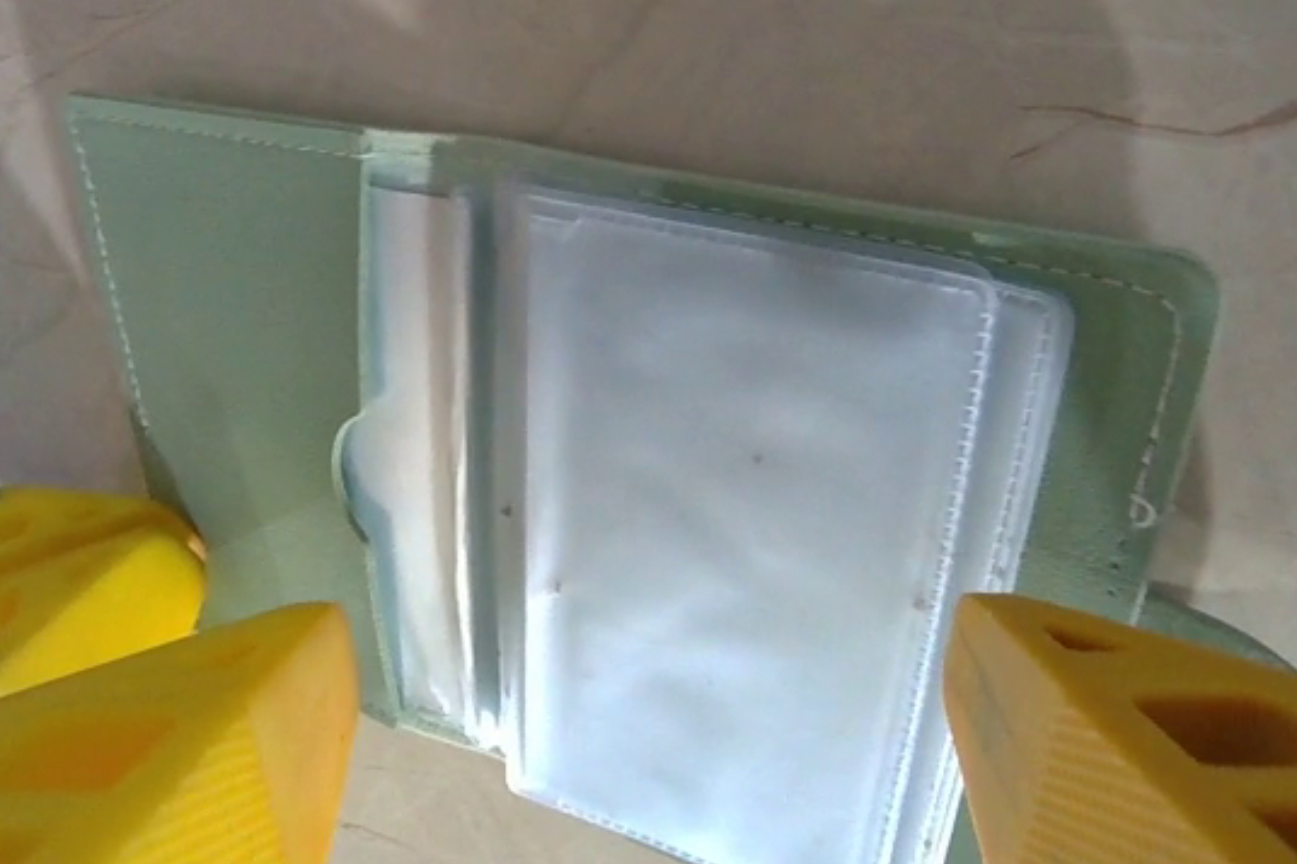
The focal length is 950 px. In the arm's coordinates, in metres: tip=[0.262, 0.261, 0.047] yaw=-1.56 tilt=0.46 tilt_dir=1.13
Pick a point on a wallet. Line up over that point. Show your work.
Wallet: at (647, 461)
Going straight down, the gripper lands at: (741, 520)
Error right in the image ≈ -0.012 m
Error up in the image ≈ 0.006 m
Image right, in the arm's axes = (cos(yaw), sin(yaw)) = (cos(-1.56), sin(-1.56)) = (0.011, -1.000)
Image up, in the arm's axes = (-sin(yaw), cos(yaw)) = (1.000, 0.011)
Move = error right × image right + error up × image up = -0.012 × (0.011, -1.000) + 0.006 × (1.000, 0.011) = (0.006, 0.012) m
Target = tip + move = (0.262, 0.261) + (0.006, 0.012) = (0.268, 0.273) m
Distance to move = √(0.006² + 0.012²) = 0.013 m
Lined up before moving (within 0.02 m)? 0.013 < 0.02, so yes
